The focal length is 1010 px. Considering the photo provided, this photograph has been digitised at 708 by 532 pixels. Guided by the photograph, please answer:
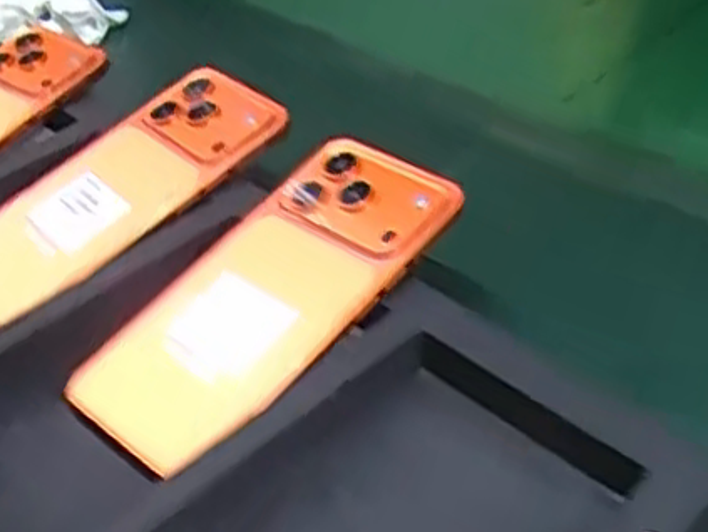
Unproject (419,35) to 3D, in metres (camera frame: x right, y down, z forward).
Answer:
(0.066, -0.232, 1.028)

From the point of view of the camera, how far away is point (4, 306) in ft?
1.42

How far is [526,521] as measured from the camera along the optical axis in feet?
1.09

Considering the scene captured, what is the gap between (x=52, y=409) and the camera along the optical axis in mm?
391

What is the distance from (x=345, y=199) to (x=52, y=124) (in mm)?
212

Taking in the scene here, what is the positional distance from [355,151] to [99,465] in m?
0.17

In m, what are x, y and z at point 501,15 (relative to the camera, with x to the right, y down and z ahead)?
(0.134, -0.227, 0.926)

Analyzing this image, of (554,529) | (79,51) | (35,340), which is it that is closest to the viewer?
(554,529)

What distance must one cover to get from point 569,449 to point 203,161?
21.2cm

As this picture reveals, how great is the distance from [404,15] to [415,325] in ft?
2.34

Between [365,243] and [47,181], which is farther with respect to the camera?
[47,181]

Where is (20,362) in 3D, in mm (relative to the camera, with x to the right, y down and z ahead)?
(-135, 39, 408)

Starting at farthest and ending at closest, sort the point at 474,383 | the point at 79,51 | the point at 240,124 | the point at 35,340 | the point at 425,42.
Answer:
the point at 425,42 > the point at 79,51 > the point at 240,124 > the point at 35,340 > the point at 474,383

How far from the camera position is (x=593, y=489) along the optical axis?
1.098 feet

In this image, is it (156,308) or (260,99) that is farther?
(260,99)

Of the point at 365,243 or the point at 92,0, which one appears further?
the point at 92,0

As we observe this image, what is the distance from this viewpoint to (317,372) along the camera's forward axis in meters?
0.38

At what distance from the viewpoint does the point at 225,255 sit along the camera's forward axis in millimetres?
409

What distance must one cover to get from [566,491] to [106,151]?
26.2 centimetres

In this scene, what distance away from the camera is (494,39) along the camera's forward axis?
0.96 metres

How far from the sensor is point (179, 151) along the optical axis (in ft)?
1.52

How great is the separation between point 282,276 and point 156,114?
133mm

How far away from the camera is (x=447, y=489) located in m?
0.34
